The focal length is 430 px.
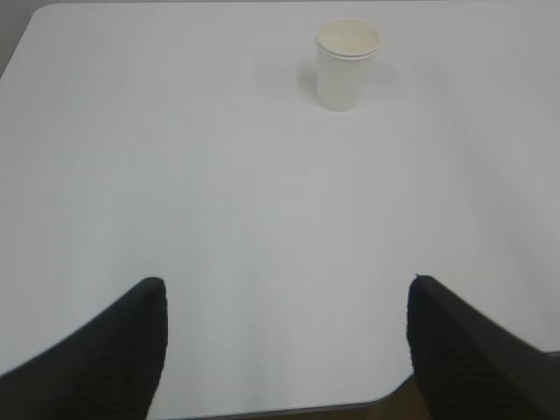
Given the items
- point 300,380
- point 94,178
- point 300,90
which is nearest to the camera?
point 300,380

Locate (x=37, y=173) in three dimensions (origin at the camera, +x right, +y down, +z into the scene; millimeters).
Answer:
(-254, -23, 454)

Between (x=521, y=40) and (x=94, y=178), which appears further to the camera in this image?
(x=521, y=40)

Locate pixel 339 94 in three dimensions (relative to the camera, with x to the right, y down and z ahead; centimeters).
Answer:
(7.1, -12.0, 51.3)

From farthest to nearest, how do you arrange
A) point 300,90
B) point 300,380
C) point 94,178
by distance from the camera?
1. point 300,90
2. point 94,178
3. point 300,380

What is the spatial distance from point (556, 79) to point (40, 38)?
2.313ft

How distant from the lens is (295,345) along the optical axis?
352mm

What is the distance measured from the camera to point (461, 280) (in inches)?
15.49

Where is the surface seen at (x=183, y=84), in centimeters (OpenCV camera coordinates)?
(-12.4, -14.3, 55.3)

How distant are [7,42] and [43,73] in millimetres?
171

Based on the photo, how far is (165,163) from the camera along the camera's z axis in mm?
469

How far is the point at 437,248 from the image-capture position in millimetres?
414

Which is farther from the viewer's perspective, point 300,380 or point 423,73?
point 423,73

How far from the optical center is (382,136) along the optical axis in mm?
509

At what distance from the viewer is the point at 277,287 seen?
1.258ft

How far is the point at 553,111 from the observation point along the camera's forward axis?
542 mm

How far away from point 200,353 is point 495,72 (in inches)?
20.49

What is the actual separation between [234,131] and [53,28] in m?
0.333

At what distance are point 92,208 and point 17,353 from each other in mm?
143

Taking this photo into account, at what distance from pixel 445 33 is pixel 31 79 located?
574 millimetres

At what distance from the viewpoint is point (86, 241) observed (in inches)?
15.95

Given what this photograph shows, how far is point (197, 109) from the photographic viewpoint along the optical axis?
524mm
